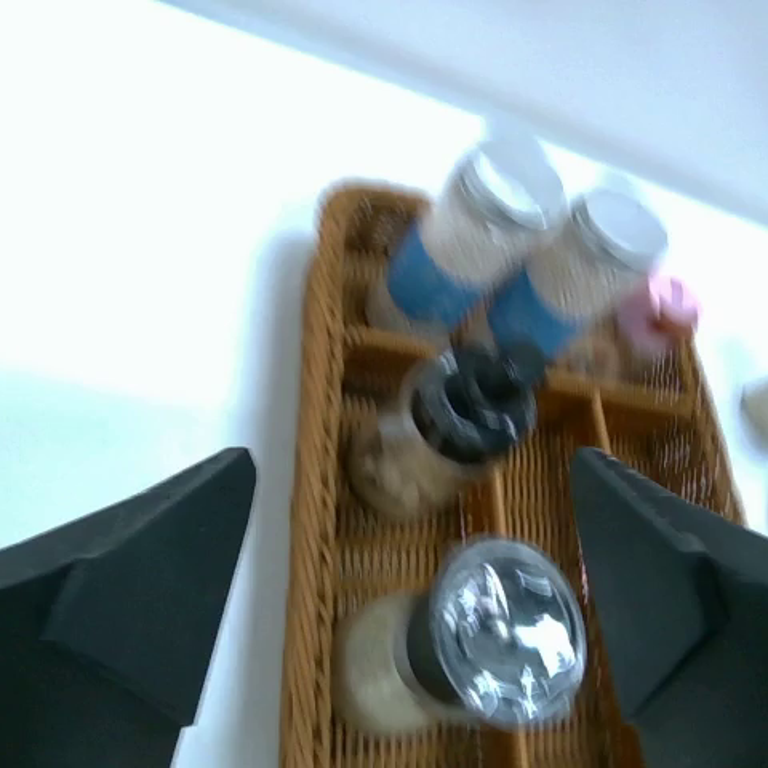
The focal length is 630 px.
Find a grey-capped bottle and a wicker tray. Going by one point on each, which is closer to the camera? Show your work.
Grey-capped bottle: at (485, 647), depth ~ 20.6 cm
Wicker tray: at (656, 423), depth ~ 45.9 cm
Depths: 20.6 < 45.9
Answer: grey-capped bottle
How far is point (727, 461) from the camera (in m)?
0.424
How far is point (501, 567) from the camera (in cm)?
22.4
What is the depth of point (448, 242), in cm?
32.8
